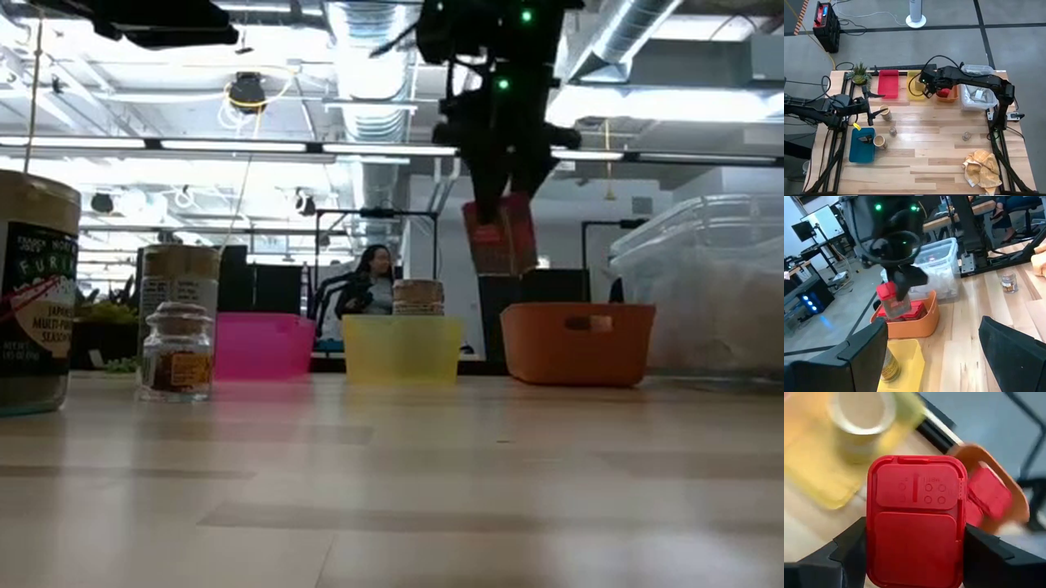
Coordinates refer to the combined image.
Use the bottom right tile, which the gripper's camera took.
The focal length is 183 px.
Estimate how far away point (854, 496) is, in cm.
27.9
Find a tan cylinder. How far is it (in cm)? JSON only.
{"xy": [861, 414], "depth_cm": 17.8}
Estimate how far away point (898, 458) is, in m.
0.086
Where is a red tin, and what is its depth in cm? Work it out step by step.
Location: (915, 522)
Edges: (866, 522), (965, 525)
Size in pixels = sqrt((965 - 866)**2 + (525 - 522)**2) = 99 px
Real size ~ 4.6 cm
Depth = focal length * real size / size in pixels = 183 * 4.6 / 99 = 8.5 cm
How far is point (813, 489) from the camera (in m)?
0.265
